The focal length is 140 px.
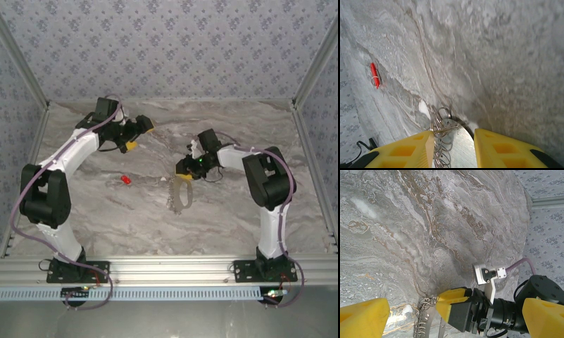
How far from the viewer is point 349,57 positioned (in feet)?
1.29

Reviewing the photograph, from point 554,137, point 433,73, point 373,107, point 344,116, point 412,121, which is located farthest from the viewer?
point 344,116

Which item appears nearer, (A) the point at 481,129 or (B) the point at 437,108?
(A) the point at 481,129

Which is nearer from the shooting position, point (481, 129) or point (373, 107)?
point (481, 129)

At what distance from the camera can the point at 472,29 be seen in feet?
0.25

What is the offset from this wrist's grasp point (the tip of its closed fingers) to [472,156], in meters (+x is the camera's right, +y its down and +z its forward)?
(0.014, 0.020, 0.010)

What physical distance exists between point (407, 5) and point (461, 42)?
0.223ft

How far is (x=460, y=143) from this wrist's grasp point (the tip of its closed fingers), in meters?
0.02

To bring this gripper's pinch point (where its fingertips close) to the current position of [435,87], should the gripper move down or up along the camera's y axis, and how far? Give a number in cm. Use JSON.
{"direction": "up", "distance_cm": 3.2}

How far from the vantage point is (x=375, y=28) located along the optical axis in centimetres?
18.4

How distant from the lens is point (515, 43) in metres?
0.06

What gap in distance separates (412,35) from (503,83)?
0.09 metres

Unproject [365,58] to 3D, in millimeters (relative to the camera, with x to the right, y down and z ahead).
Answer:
(-170, -50, 264)

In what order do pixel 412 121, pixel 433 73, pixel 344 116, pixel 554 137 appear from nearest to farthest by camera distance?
pixel 554 137, pixel 433 73, pixel 412 121, pixel 344 116

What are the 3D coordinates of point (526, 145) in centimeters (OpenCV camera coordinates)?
(3.6, 3.0, 6.7)

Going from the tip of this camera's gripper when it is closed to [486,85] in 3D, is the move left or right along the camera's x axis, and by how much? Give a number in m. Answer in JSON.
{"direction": "right", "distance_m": 0.019}

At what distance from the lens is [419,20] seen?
0.11 m

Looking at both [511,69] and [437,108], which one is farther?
[437,108]

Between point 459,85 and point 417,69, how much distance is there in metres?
0.05

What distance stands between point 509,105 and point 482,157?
0.03m

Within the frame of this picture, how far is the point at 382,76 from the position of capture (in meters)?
0.21

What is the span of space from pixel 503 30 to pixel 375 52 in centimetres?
20.8

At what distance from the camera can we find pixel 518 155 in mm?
59

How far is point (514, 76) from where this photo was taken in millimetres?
66

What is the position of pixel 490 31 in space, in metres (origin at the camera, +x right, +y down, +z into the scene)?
(0.019, -0.027, 0.069)

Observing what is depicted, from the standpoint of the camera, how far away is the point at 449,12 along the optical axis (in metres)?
0.09

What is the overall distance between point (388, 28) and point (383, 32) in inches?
0.76
